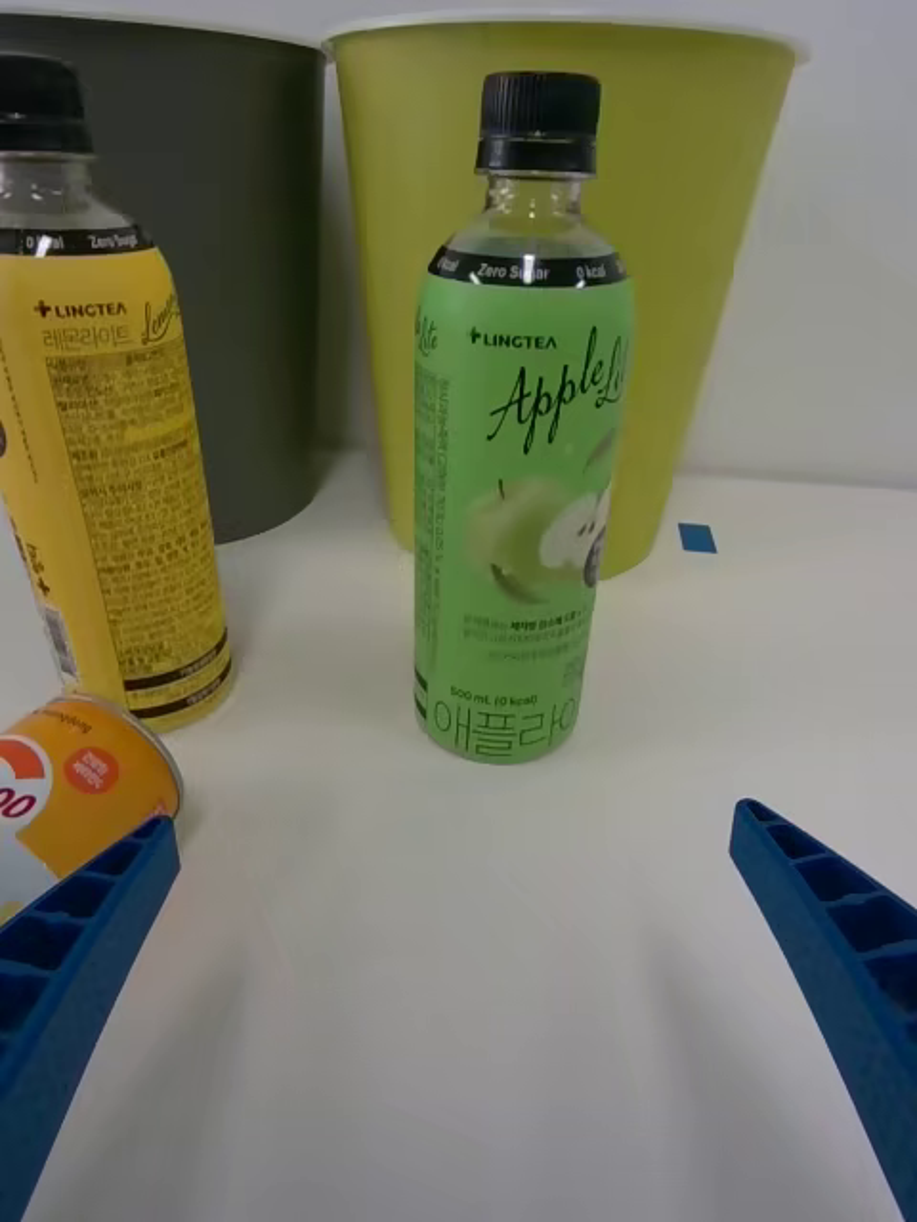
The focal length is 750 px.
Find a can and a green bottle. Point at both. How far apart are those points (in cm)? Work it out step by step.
Can: at (65, 783), depth ≈ 19.0 cm
Green bottle: at (524, 340), depth ≈ 19.2 cm
Difference across the image ≈ 16.3 cm
Depth difference = 19.2 - 19.0 = 0.2 cm
Distance = √(difference across the image² + depth difference²) = √(16.3² + 0.2²) = 16.3 cm
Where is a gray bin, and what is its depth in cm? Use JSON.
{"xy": [228, 159], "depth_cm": 30.9}
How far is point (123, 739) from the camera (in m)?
0.207
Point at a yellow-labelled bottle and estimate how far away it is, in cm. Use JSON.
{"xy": [104, 485], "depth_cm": 22.5}
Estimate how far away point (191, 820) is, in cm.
24.5
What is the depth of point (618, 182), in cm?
27.4
